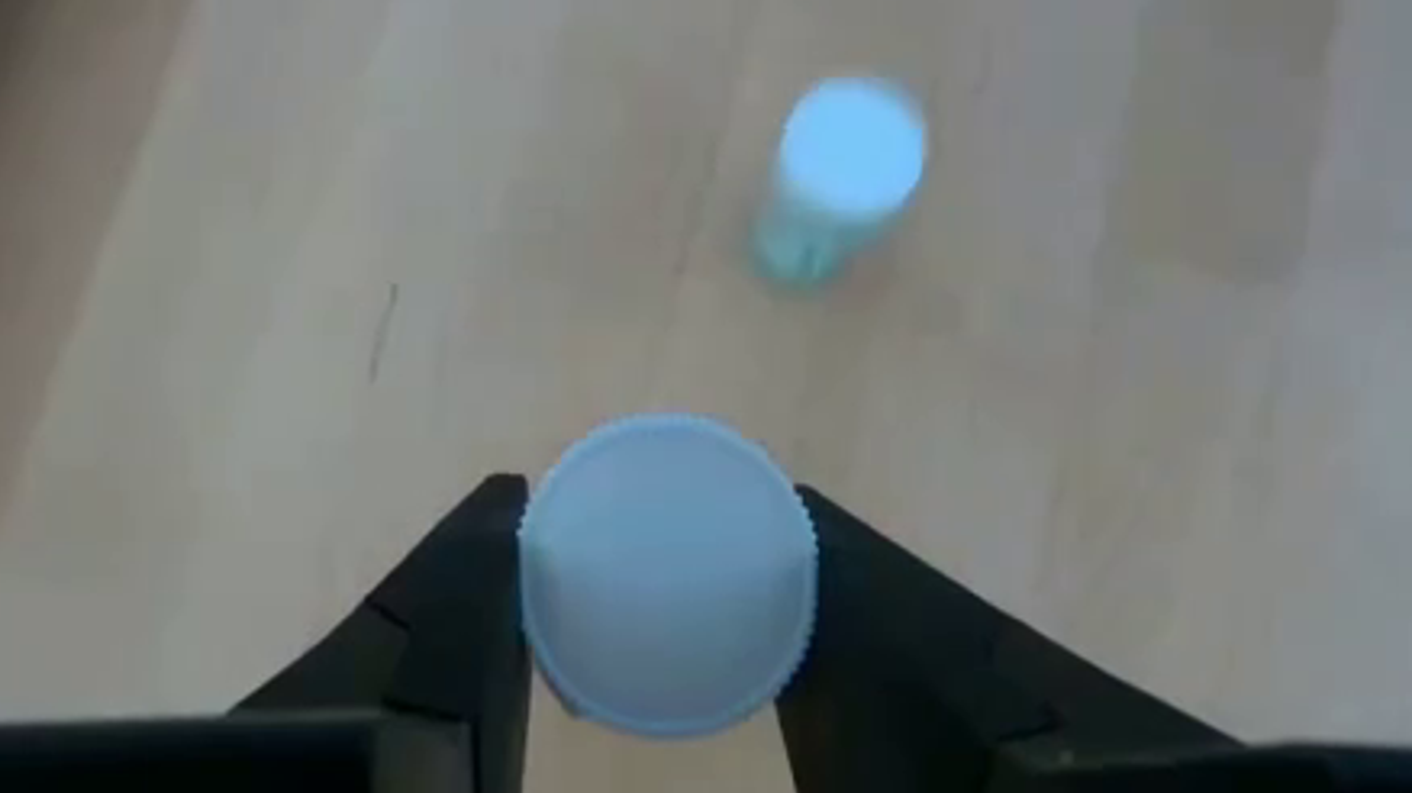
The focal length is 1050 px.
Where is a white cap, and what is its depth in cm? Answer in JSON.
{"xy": [665, 530], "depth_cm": 8.8}
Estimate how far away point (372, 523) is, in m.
0.242
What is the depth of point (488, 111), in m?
0.260
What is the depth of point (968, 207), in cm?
25.2
